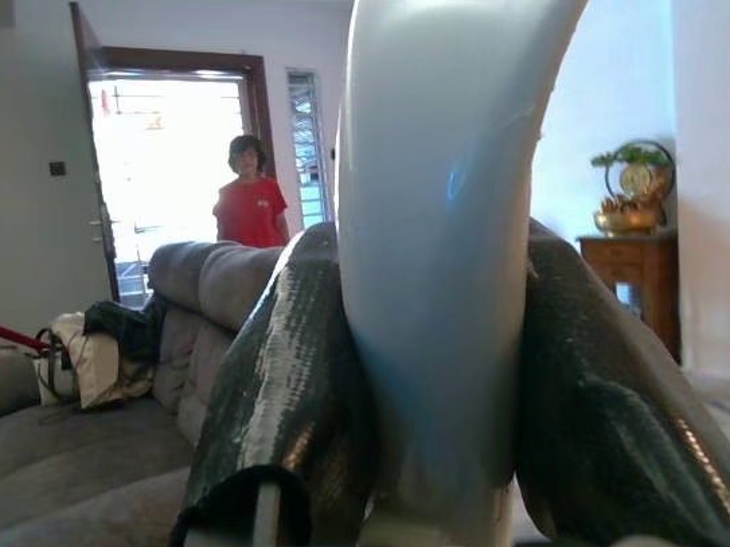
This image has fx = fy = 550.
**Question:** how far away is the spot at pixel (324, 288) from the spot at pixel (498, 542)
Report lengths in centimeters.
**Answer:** 4.1

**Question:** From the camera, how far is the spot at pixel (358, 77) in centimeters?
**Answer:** 6.0

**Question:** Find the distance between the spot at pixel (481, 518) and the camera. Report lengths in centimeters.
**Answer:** 7.1

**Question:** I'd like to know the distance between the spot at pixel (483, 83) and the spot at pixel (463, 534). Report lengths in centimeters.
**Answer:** 5.5

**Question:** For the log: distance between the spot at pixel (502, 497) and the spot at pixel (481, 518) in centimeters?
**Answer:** 0.4

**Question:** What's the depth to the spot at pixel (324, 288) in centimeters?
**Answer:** 6.3

